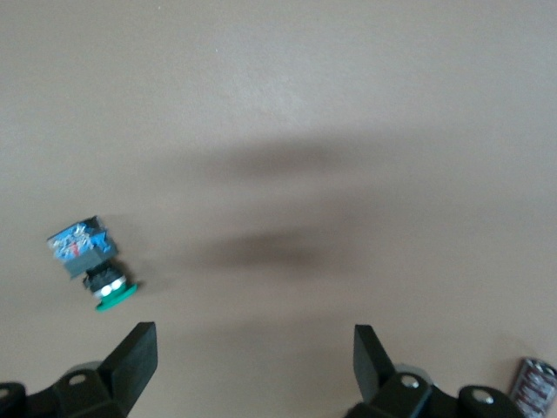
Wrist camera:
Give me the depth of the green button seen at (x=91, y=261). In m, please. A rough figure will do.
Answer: 0.29 m
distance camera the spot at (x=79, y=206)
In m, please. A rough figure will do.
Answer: 0.30 m
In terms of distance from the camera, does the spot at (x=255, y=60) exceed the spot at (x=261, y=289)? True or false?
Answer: False
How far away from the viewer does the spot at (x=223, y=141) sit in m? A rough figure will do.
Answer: 0.29 m
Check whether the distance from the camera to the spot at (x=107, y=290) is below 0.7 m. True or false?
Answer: True
